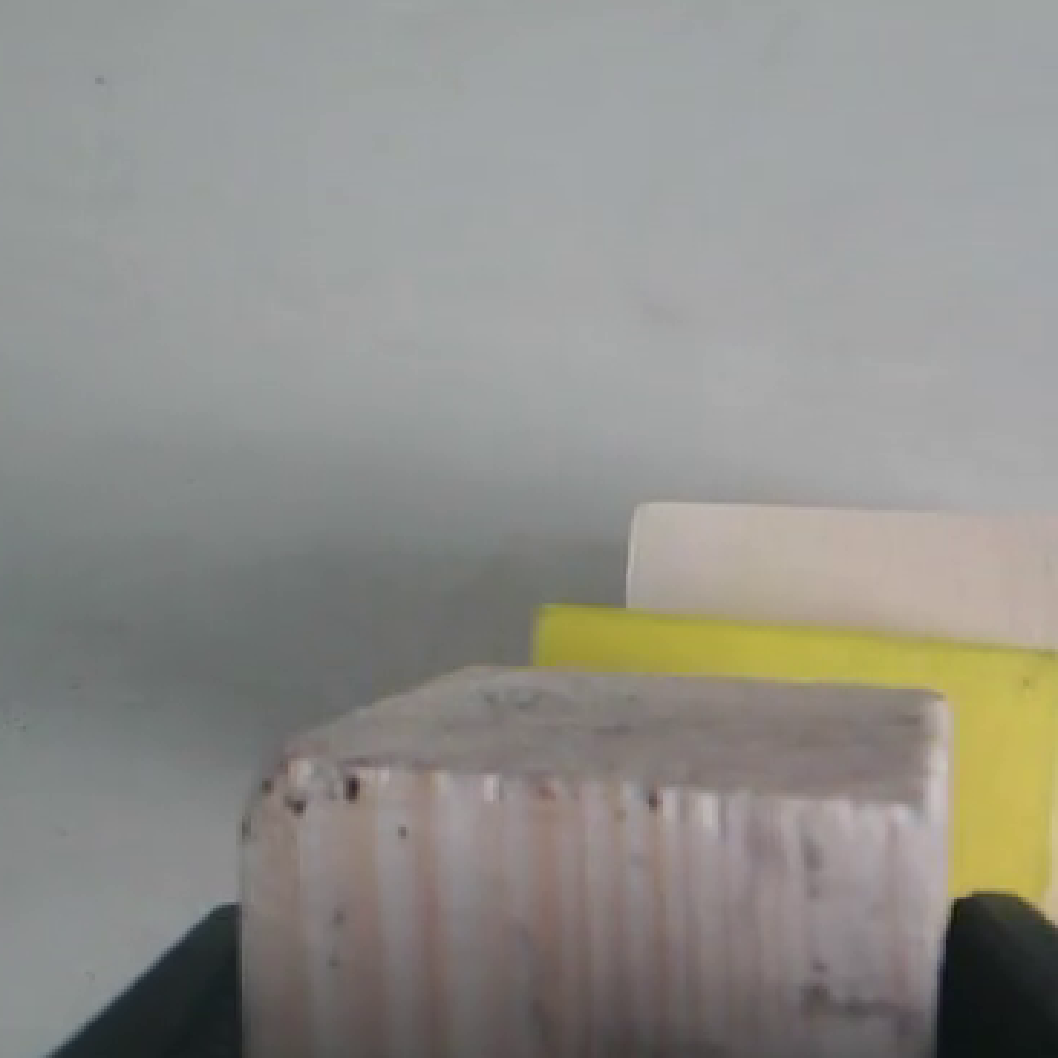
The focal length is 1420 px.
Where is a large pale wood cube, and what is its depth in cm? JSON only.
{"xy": [592, 932], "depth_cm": 9.5}
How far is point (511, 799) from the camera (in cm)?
9.5
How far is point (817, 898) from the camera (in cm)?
9.1
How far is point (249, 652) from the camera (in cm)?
34.6
